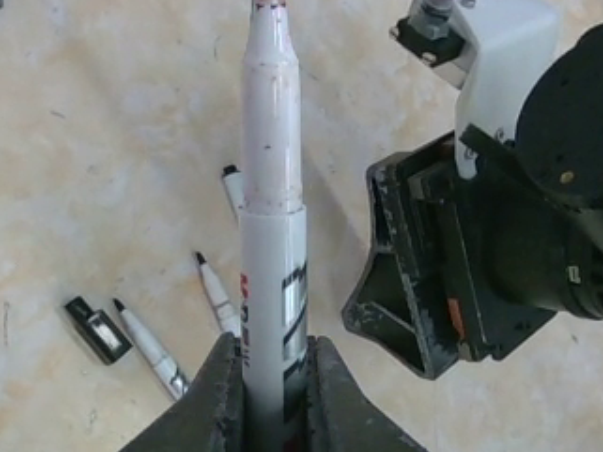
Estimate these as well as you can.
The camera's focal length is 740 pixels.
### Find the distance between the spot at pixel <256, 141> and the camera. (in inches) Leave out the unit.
3.9

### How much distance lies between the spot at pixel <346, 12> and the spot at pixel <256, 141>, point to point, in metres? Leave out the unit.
0.396

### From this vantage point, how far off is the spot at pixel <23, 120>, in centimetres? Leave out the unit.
34.0

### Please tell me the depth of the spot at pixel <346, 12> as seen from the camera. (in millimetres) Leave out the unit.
474

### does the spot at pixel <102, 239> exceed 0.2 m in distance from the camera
Yes

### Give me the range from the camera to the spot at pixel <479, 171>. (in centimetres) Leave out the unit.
29.7

